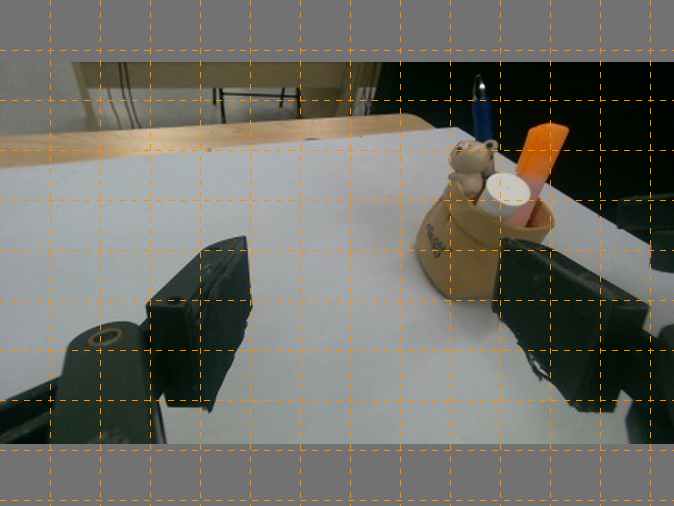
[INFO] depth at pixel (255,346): 0.21 m
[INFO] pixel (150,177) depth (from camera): 0.31 m
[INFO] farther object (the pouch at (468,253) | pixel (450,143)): Pixel (450,143)
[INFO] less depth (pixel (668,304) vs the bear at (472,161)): The bear at (472,161)
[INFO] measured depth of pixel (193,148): 0.40 m
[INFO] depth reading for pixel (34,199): 0.27 m
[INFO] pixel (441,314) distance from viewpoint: 0.26 m
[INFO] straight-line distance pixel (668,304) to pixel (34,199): 0.55 m
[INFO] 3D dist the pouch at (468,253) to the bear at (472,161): 0.06 m
